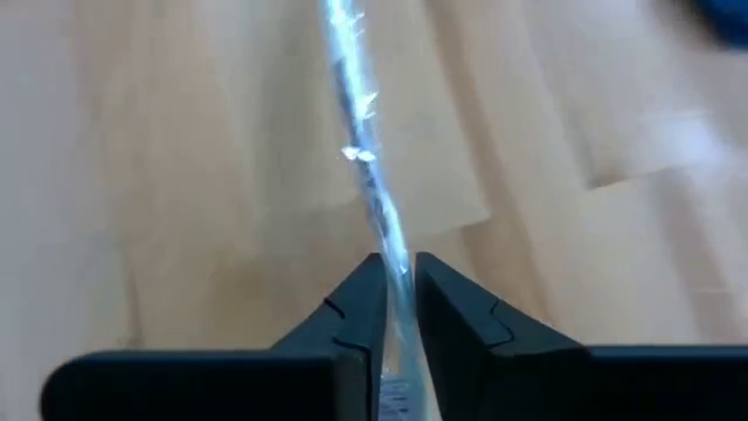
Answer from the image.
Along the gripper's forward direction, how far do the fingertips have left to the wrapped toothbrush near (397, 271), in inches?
0.4 inches
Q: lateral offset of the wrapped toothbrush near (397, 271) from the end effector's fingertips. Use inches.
0.1 inches left
